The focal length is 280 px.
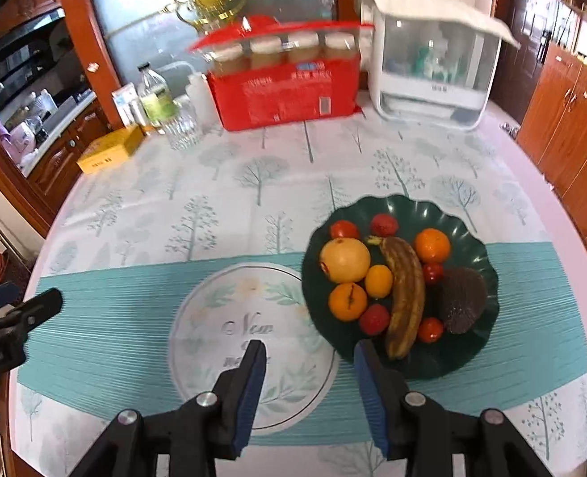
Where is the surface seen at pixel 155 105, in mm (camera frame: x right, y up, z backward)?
(-340, 339, -555)

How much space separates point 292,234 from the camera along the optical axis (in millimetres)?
369

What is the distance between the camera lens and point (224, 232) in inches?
15.16

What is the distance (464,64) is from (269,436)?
691 millimetres

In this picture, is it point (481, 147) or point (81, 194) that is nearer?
point (481, 147)

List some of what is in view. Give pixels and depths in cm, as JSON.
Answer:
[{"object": "small orange fruit", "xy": [379, 282], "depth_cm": 27.7}, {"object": "large yellow-orange citrus", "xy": [345, 260], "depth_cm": 27.9}, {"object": "mandarin", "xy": [348, 302], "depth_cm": 26.1}, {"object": "dark green scalloped plate", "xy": [465, 353], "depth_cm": 22.4}]

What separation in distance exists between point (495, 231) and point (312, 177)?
30.6cm

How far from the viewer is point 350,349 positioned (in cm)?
24.7

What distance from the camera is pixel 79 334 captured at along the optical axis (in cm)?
30.9

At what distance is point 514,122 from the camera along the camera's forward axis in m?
1.94

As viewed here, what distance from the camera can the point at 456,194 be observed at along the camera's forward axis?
38.8 centimetres

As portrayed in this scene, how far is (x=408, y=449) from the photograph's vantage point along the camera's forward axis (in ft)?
0.18

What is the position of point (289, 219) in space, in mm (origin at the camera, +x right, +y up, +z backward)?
(-5, 27, -386)

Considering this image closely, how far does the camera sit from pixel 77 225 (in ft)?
1.51

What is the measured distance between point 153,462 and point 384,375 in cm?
8.5

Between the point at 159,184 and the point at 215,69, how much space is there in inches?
9.54

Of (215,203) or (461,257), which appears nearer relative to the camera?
(461,257)

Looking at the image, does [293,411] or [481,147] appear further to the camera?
[481,147]
